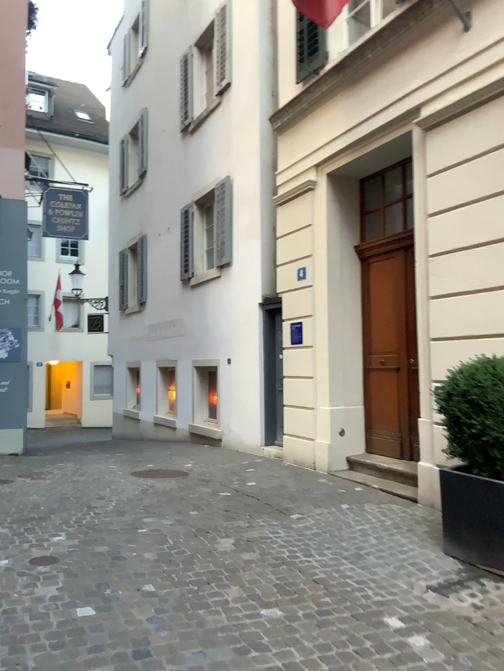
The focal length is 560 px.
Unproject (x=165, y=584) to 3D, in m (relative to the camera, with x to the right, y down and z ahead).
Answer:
(-0.49, 1.48, 3.23)

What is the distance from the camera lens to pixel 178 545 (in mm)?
3932

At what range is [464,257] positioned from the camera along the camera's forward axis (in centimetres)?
476

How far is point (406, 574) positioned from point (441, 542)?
68 cm

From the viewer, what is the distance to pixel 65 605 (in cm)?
288

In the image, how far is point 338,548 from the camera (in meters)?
4.03

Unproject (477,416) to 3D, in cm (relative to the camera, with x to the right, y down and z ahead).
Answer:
(150, 59, 371)

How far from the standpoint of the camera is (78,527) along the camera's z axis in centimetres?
420

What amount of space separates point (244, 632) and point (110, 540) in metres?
1.55

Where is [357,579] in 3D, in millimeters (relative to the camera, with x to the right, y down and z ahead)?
(659, 1562, 3475)

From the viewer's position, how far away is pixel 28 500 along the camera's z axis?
4969 mm

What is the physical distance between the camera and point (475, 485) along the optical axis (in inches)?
145

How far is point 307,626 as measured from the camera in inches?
111

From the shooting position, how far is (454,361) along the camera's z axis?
15.8 ft
